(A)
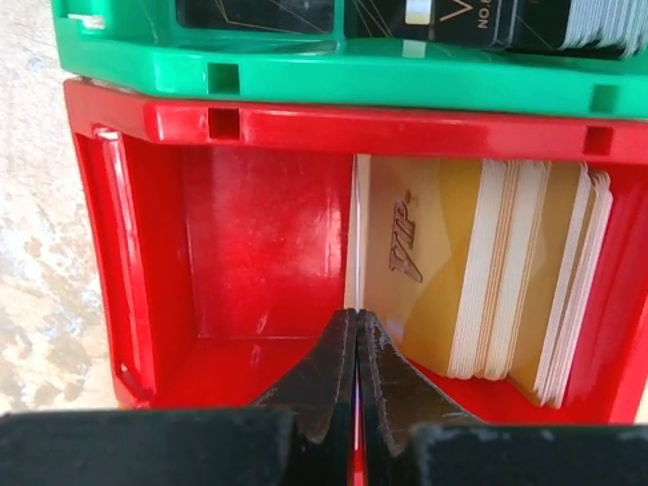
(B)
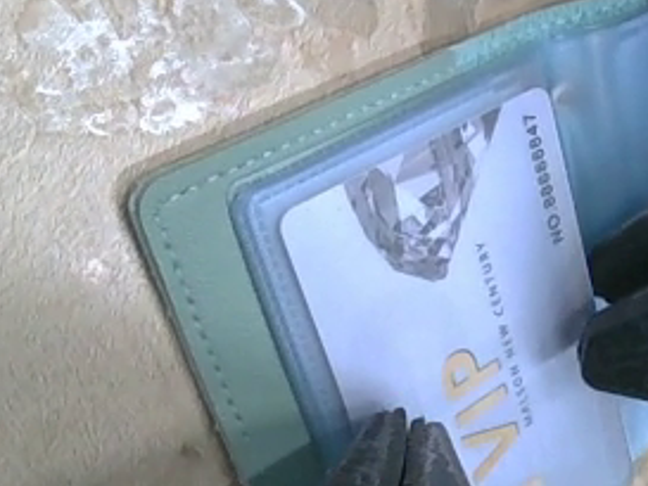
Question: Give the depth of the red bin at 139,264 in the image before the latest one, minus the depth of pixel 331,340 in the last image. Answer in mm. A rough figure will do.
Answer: 29

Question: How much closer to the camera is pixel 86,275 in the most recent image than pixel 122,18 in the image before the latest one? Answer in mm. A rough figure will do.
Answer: 21

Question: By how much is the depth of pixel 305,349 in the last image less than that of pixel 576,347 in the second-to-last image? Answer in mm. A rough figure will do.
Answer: 34

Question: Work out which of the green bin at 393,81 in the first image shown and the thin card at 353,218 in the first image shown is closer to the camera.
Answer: green bin

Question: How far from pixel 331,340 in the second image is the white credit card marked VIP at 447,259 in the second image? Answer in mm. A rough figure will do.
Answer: 24

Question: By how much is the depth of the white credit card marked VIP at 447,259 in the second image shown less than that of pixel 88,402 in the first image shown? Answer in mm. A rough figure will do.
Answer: 98

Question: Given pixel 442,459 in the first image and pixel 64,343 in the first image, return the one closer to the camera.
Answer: pixel 442,459 in the first image

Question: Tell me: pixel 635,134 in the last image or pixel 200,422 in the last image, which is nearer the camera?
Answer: pixel 200,422 in the last image

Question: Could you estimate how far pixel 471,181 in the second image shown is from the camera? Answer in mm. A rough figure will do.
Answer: 150

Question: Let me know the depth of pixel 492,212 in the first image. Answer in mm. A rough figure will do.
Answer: 170

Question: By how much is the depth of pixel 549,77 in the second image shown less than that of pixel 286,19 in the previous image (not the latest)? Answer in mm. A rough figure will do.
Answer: 25

